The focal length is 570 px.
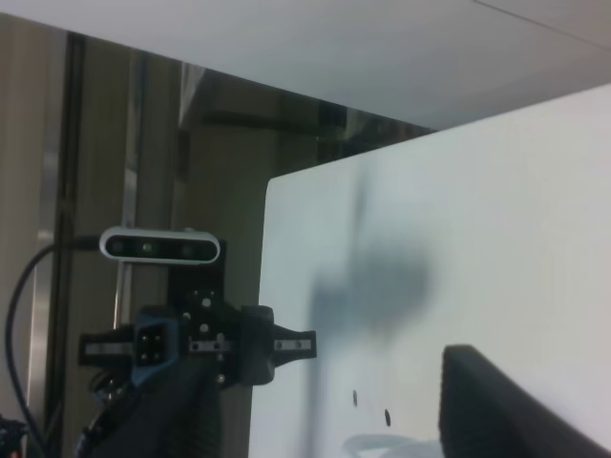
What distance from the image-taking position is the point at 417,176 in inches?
15.53

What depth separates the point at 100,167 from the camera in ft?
5.109

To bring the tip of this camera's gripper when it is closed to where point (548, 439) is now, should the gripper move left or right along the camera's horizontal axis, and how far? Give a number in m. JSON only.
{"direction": "right", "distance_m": 0.030}

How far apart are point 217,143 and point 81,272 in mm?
522

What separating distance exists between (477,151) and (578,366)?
0.435ft

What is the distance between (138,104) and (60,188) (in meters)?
0.309

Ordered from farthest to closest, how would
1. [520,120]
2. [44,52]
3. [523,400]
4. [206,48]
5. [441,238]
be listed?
[44,52], [206,48], [441,238], [520,120], [523,400]

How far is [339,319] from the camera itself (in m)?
0.521

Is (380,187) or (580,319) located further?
(380,187)

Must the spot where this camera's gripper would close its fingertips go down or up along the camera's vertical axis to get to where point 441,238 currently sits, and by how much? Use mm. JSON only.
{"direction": "up", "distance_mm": 28}

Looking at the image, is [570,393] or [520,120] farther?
[520,120]

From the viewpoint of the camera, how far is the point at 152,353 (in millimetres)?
349

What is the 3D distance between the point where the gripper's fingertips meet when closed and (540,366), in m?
0.178

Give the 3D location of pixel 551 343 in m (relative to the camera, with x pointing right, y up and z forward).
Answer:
(0.110, -0.049, 0.258)

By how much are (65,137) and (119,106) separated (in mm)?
166

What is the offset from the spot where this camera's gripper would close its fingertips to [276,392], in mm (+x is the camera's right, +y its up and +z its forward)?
(-39, -168, 599)

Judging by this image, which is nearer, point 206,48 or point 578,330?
point 578,330

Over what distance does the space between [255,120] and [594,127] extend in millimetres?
1530

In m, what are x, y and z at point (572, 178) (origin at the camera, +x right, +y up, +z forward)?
(0.117, 0.024, 0.252)

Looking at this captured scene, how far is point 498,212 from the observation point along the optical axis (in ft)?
0.988

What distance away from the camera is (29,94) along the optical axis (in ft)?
4.794

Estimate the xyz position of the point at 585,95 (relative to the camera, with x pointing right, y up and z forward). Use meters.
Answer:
(0.120, 0.059, 0.248)

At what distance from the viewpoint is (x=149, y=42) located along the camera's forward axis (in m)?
0.622

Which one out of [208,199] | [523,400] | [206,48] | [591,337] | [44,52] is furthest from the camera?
[208,199]

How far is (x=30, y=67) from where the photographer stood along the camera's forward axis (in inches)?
57.50

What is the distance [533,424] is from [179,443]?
0.053 metres

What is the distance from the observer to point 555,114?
0.266 metres
